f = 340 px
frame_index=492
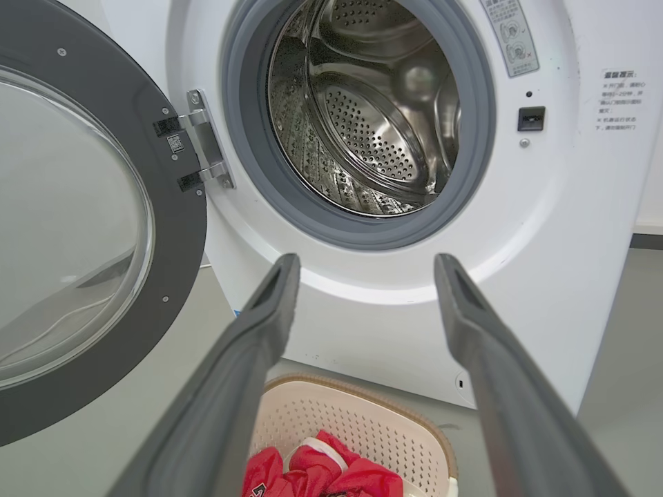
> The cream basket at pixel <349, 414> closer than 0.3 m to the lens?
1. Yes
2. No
2.
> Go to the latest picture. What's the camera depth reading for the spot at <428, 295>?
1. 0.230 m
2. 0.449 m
2.
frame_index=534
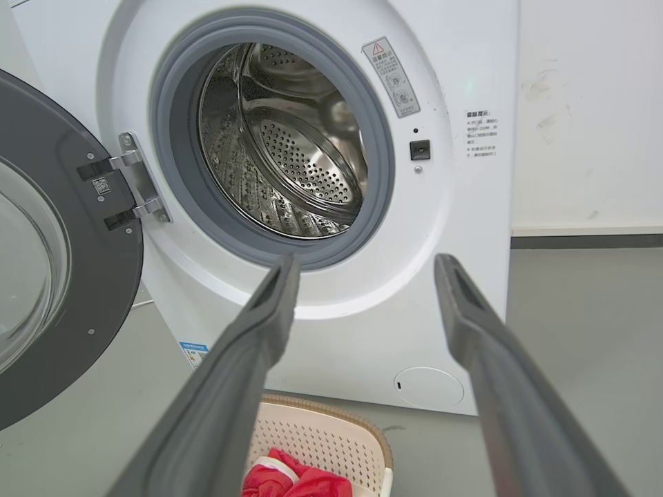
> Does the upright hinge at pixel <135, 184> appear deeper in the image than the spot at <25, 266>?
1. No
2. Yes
2.
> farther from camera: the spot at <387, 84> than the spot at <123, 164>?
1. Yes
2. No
2.
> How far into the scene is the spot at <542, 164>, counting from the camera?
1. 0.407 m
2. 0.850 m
2.
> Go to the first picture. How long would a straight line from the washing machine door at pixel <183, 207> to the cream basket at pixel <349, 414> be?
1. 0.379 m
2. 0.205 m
1.
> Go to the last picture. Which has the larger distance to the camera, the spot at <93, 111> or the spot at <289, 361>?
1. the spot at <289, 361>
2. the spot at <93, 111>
1.
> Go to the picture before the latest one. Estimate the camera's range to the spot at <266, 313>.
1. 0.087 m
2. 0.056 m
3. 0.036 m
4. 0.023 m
1.
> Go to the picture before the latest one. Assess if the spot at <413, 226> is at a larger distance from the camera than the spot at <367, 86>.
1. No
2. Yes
1.
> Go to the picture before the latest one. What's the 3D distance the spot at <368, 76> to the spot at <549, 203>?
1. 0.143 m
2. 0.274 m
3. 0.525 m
3.
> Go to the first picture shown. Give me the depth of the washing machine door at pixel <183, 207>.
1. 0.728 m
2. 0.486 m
2.
